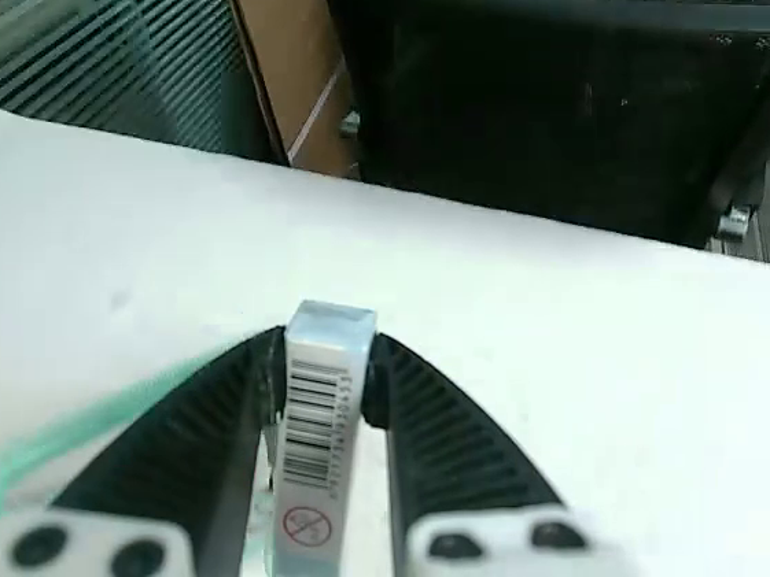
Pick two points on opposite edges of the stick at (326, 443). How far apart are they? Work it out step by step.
Physical size ≈ 1.7 cm
Endpoints: (277, 436), (355, 448)
Size in the image = √((355 − 277)² + (448 − 436)²) = 79 px
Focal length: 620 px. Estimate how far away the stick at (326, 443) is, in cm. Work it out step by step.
Depth = focal length × physical size / size in the image = 620 × 1.7 / 79 = 13.3 cm
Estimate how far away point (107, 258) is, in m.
0.578
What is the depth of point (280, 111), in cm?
135.2
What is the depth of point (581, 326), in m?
0.489
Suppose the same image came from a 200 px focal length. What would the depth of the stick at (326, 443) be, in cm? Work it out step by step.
Depth = focal length × physical size / size in the image = 200 × 1.7 / 79 = 4.3 cm
